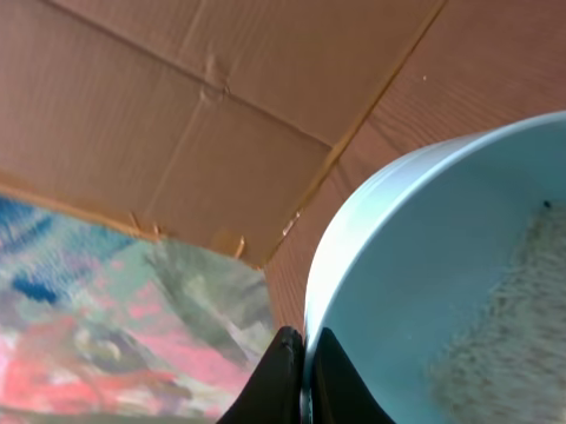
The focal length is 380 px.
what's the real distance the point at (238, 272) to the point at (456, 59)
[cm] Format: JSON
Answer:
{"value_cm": 40.3}
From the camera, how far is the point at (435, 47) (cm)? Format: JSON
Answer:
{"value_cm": 38.8}
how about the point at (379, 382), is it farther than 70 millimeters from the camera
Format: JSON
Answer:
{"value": true}
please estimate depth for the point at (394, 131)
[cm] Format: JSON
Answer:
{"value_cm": 39.8}
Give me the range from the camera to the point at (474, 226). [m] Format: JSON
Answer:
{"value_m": 0.130}
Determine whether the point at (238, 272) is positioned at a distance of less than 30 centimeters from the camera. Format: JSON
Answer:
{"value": false}
